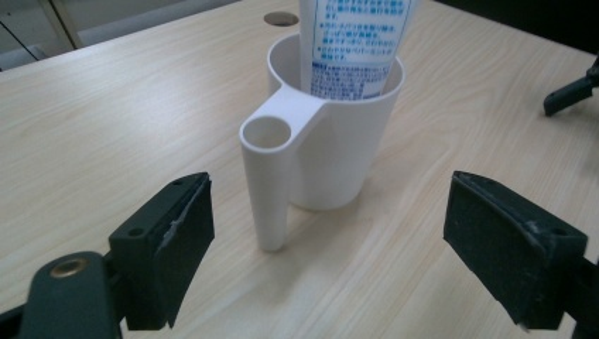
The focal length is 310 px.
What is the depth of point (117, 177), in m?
0.226
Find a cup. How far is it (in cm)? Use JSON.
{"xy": [307, 173], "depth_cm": 18.4}
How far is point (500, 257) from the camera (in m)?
0.073
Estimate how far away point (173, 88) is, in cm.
30.1
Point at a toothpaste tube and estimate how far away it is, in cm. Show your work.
Location: (352, 30)
Endpoints: (301, 50), (396, 50)
Span in the image = 396 - 301 = 95 px
Actual span ≈ 4.5 cm
Distance = focal length · actual span / span in the image = 310 · 4.5 / 95 = 14.7 cm
